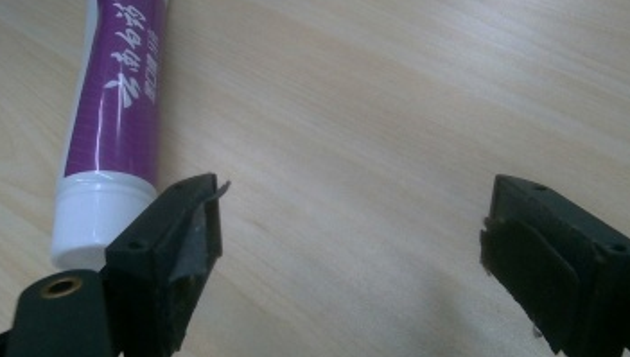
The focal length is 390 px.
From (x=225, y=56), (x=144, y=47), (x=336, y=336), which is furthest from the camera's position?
(x=225, y=56)

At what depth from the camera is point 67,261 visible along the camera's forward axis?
11.5 centimetres

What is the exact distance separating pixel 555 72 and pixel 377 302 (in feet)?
0.424

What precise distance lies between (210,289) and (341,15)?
0.465 feet

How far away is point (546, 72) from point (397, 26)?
0.230 feet

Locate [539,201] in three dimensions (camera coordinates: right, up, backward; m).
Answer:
(0.045, -0.005, -0.078)

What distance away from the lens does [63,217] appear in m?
0.116

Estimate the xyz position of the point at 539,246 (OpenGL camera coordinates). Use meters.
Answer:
(0.044, -0.013, -0.076)

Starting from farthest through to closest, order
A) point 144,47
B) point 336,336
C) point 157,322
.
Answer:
point 144,47 > point 336,336 > point 157,322

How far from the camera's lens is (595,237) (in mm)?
66

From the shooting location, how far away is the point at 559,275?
0.232ft

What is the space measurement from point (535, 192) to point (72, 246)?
0.397 feet

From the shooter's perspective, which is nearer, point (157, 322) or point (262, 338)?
point (157, 322)

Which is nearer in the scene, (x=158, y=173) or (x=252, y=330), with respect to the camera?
(x=252, y=330)

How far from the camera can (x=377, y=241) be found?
0.446 feet

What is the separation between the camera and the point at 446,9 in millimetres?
191

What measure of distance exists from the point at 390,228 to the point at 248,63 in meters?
0.099

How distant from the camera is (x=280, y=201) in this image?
0.144m

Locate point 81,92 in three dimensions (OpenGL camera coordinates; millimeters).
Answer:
(-81, 30, -134)

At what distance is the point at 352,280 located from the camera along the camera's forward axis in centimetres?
13.0

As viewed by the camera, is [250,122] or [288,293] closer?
[288,293]

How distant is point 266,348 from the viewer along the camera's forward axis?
0.396ft

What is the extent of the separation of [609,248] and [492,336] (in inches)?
2.67
